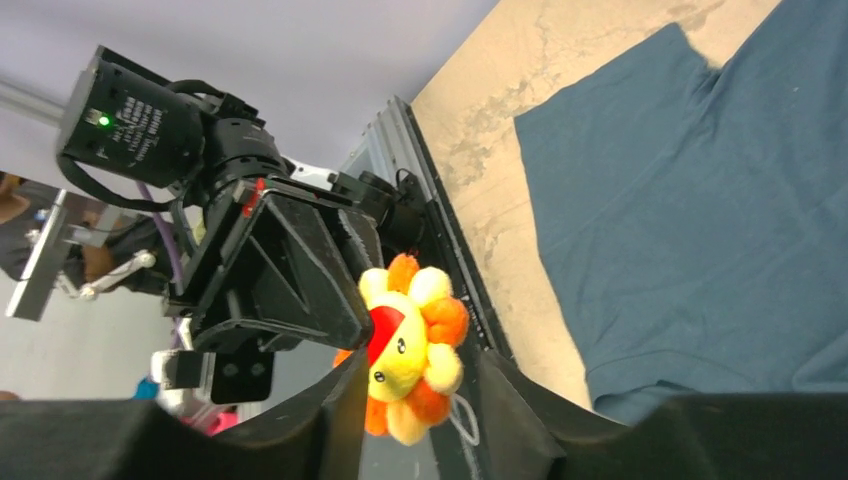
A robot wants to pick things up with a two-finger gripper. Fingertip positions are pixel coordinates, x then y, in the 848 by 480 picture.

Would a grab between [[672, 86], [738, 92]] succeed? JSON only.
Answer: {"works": true}

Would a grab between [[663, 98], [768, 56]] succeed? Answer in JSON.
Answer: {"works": false, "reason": "slips"}

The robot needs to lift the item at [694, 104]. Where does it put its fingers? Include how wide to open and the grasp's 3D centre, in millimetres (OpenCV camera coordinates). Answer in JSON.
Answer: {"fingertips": [[676, 82], [739, 87]], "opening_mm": 56, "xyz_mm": [246, -144, 385]}

